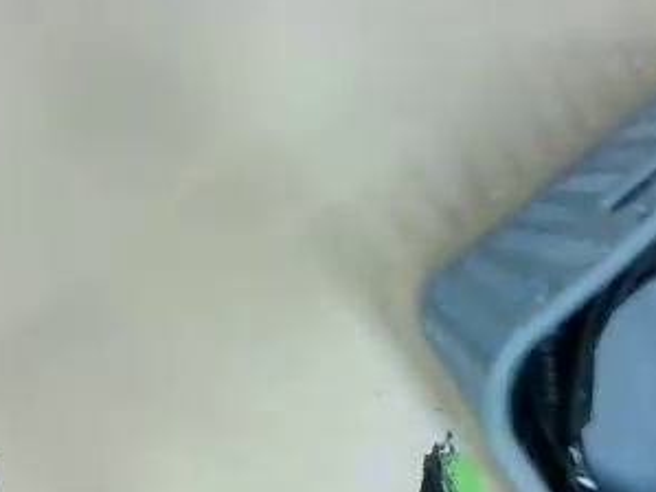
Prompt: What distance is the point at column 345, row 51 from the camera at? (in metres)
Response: 0.295

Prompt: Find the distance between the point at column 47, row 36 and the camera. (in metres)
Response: 0.281

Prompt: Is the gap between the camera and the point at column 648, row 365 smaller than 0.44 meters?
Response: Yes

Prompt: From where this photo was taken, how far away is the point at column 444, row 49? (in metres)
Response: 0.299

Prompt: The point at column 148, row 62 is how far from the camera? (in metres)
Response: 0.287

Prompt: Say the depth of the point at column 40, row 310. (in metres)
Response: 0.293

